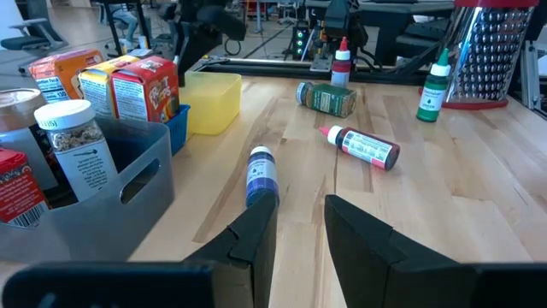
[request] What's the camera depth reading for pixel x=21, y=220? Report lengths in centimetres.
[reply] 25.8
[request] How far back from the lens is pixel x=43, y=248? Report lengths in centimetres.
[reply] 21.7
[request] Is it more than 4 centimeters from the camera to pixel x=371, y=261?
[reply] Yes.
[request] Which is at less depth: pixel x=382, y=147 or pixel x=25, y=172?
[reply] pixel x=25, y=172
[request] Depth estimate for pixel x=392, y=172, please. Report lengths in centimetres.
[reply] 33.2
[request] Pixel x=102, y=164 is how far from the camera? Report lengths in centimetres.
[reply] 28.5
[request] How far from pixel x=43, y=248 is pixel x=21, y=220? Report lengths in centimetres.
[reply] 6.9
